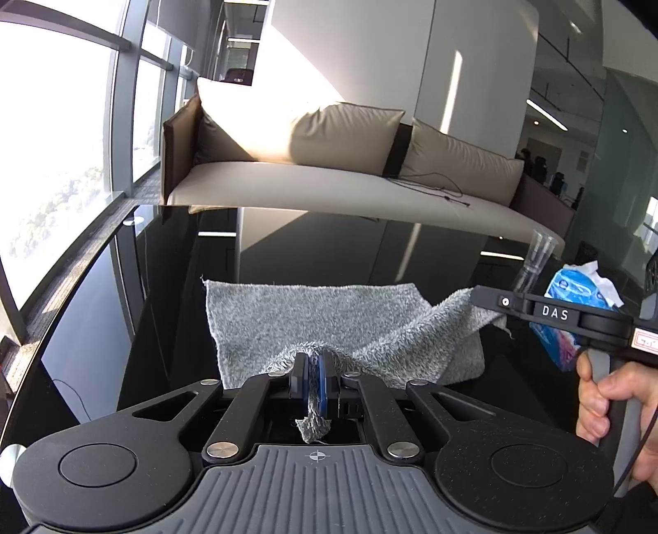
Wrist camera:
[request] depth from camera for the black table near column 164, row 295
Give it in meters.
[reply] 0.321 m
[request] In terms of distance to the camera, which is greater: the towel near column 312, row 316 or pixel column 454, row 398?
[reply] the towel near column 312, row 316
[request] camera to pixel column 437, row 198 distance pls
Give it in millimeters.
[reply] 1198 mm
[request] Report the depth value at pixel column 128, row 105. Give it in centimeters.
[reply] 157.5 cm
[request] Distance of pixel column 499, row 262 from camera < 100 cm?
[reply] yes
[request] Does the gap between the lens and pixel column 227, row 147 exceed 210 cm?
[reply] no
